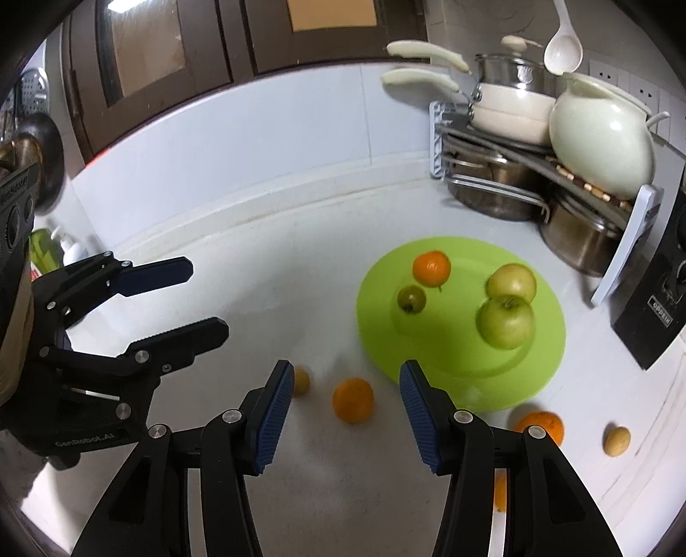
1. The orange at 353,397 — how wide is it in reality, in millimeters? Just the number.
30
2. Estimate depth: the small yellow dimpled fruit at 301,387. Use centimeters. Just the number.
20.6
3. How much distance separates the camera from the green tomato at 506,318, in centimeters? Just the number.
18.9
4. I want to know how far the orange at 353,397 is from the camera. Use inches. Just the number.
7.2
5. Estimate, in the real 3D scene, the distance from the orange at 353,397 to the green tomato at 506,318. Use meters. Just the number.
0.137
